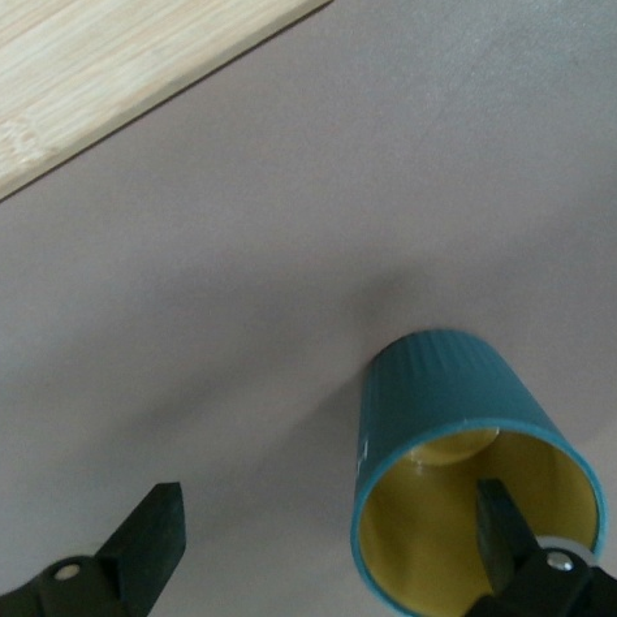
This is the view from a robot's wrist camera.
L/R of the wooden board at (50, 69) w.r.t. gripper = left
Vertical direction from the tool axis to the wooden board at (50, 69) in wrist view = up
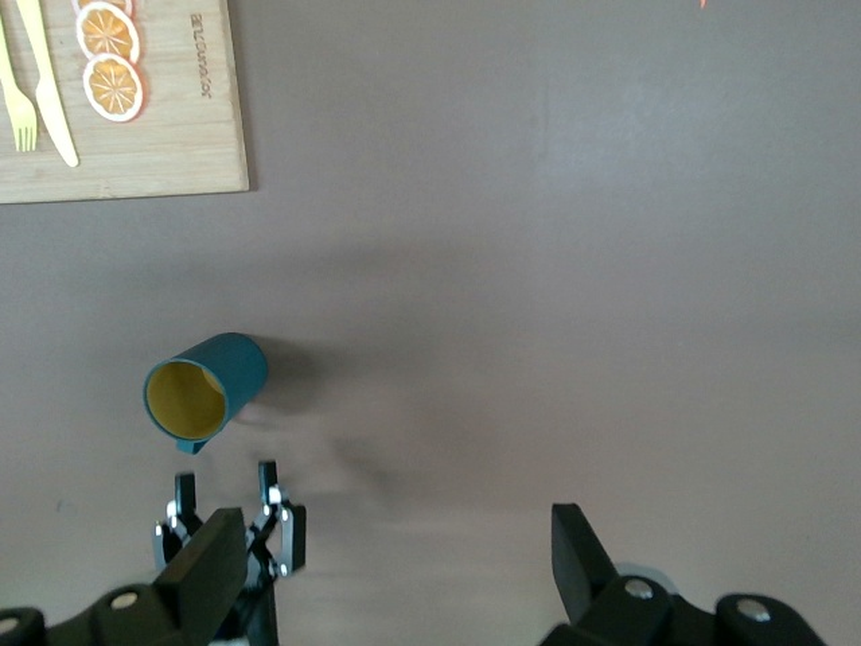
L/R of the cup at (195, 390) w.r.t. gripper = left
